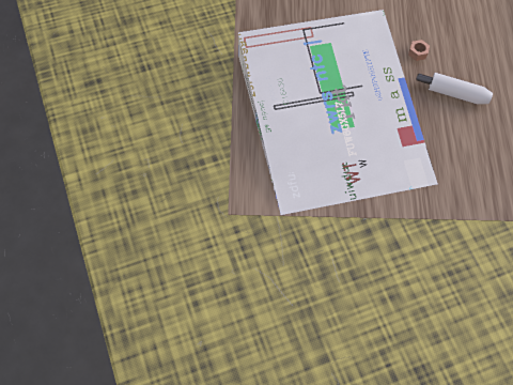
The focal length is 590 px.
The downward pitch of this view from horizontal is 64°.
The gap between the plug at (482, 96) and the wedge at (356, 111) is 1.1 centimetres.
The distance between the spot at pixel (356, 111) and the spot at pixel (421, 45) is 8.2 centimetres.
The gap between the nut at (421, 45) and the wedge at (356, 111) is 1.6 centimetres.
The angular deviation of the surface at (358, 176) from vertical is 80°.
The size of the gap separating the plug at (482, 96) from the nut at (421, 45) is 1.6 centimetres.
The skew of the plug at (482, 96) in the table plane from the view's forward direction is 73°.
